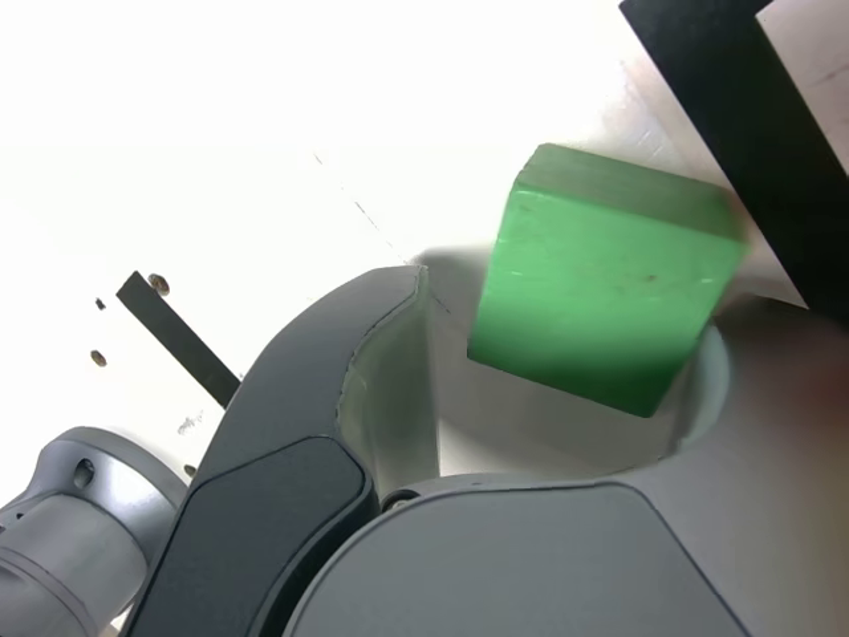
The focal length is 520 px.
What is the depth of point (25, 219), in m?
0.200
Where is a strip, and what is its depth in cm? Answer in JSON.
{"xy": [179, 339], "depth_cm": 20.2}
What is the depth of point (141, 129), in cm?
16.2
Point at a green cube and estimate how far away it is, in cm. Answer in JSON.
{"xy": [604, 291], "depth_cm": 9.6}
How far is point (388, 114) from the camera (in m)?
0.134
